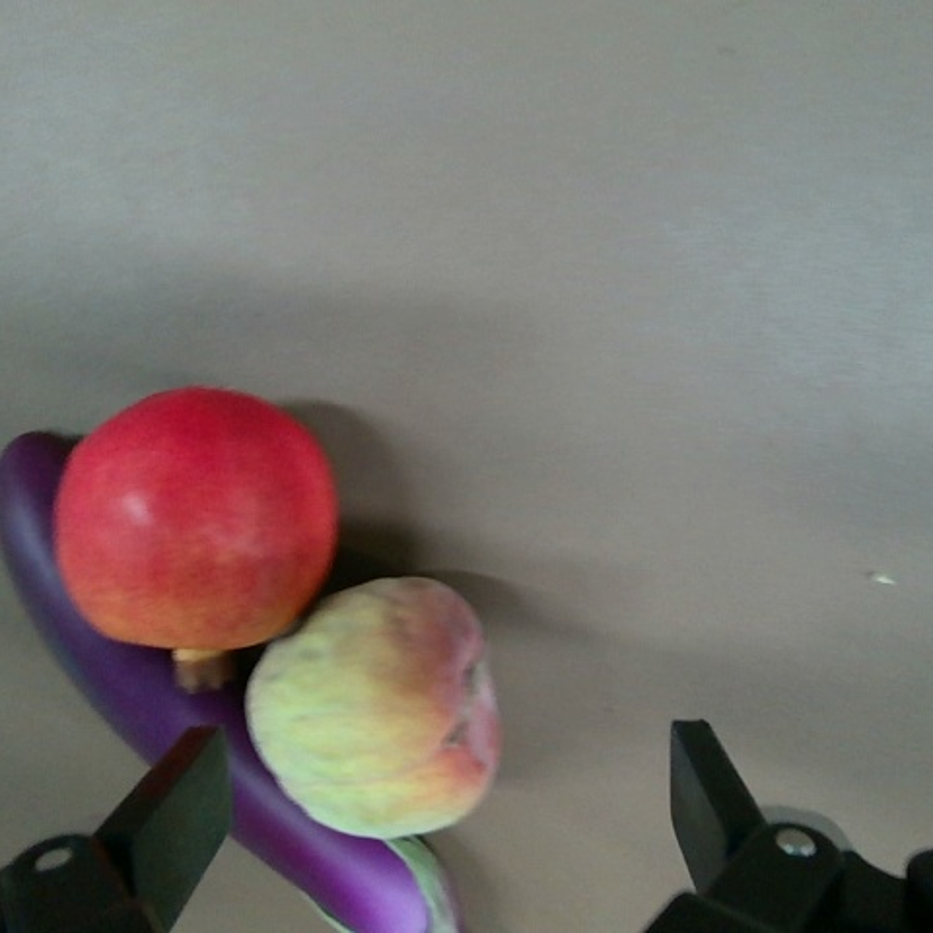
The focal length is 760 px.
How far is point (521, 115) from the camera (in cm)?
22.1
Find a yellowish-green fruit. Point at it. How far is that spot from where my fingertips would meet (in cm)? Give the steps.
Where the fingertips would meet: pixel (451, 743), depth ≈ 16.4 cm
Yellowish-green fruit: pixel (376, 704), depth ≈ 19.7 cm
Ahead = object depth − fingertip depth = 19.7 − 16.4 = 3.3 cm
Right of the fingertips ≈ -2.2 cm
Down from the fingertips ≈ 0.2 cm
Total distance = √(ahead² + right² + down²) = √(3.3² + (-2.2)² + 0.2²) = 4.0 cm
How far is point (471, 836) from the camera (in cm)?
27.1
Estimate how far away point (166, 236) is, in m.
0.238
